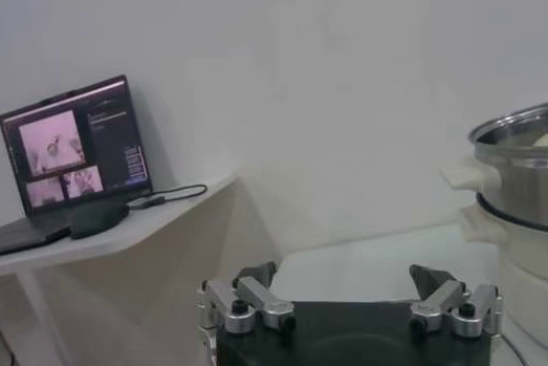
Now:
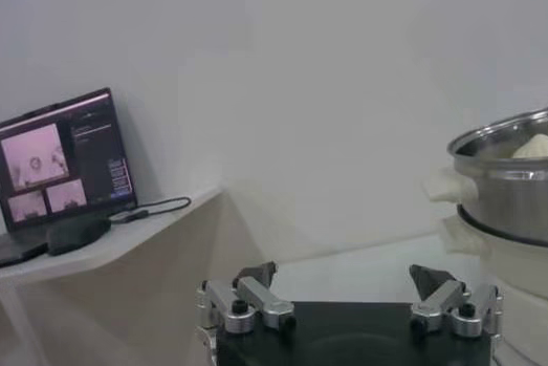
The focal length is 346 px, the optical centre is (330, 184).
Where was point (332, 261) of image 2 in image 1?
[345, 250]
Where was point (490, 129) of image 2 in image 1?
[511, 119]
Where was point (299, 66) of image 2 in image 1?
[314, 54]
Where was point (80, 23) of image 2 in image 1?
[96, 10]
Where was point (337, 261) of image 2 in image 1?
[350, 250]
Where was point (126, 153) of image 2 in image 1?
[141, 140]
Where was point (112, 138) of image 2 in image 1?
[128, 126]
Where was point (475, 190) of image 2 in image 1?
[498, 178]
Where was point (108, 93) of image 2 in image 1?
[124, 81]
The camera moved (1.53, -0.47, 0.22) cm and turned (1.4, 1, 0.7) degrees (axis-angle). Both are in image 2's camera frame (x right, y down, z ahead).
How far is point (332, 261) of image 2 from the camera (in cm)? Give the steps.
Match in image 1: (345, 250)
Lens distortion: small
Without the rotation = (345, 250) rotated by (-1.4, -1, -0.7) degrees = (340, 259)
Parallax in x = 340 - 332 = 8 px, too small to triangulate
Estimated depth ≈ 70.8 cm
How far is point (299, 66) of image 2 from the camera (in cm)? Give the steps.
Match in image 1: (314, 54)
Lens distortion: small
Without the rotation = (314, 54) rotated by (-1.4, -1, -0.7) degrees = (307, 64)
Parallax in x = 307 - 299 = 8 px, too small to triangulate
Estimated depth ≈ 66.9 cm
